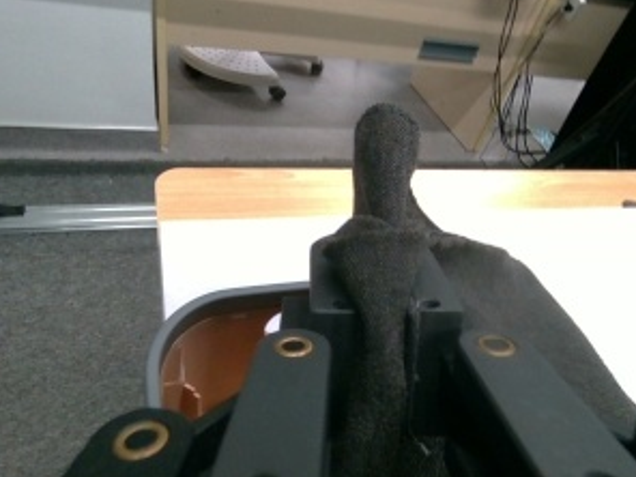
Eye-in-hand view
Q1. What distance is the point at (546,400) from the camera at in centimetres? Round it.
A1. 6cm

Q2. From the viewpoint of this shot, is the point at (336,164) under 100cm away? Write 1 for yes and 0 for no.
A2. 0

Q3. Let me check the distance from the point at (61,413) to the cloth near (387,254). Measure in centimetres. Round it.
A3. 93cm

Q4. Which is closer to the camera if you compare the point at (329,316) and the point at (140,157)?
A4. the point at (329,316)

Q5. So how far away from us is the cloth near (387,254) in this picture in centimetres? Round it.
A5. 9cm

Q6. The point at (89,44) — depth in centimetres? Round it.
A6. 117cm

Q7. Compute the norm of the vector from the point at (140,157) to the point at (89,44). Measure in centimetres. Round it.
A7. 33cm

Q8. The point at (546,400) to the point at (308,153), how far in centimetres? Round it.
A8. 155cm

